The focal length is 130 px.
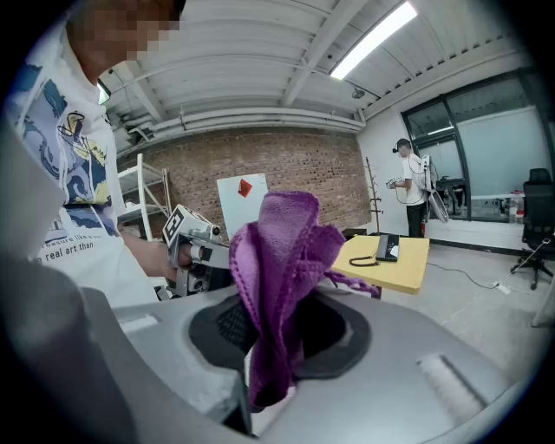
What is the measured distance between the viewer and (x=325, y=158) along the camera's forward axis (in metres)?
2.380

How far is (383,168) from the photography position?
2274mm

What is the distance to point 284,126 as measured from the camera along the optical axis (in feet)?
6.828

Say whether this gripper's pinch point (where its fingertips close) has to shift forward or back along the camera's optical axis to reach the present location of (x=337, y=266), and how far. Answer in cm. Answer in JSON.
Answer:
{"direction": "forward", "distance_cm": 57.0}

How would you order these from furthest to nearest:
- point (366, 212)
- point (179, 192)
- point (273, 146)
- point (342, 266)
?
point (366, 212), point (273, 146), point (179, 192), point (342, 266)

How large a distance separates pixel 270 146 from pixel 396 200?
266.0 cm

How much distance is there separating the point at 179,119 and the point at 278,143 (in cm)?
154.5

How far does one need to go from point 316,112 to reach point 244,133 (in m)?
1.237

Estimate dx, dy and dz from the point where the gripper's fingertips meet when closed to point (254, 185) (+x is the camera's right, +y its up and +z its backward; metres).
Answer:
(-0.291, 0.424, -1.261)

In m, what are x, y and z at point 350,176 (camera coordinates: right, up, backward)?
(1.485, 0.938, -2.589)

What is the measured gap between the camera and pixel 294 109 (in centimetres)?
168.5

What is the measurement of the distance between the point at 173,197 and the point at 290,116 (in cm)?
219.6

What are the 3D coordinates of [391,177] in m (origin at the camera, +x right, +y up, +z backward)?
(2.234, 0.867, -2.164)

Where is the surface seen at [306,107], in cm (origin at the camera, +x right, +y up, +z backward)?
(45.7, 211.0, -201.8)

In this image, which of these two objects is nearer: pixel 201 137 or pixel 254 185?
pixel 254 185

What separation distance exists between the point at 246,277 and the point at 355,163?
3.322 m

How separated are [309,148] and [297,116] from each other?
2.012ft

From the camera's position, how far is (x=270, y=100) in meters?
1.737

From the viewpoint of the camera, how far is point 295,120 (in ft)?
6.382

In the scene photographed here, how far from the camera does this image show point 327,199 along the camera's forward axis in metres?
2.419

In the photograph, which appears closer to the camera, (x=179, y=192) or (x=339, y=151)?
(x=179, y=192)

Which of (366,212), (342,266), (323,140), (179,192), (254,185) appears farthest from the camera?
(366,212)

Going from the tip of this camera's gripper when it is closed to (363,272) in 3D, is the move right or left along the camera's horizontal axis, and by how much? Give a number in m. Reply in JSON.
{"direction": "right", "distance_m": 0.398}

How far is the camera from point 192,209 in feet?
5.569

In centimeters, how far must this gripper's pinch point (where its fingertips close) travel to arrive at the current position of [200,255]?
12.4

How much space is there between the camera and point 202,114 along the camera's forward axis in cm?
129.7

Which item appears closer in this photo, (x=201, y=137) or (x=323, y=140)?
(x=201, y=137)
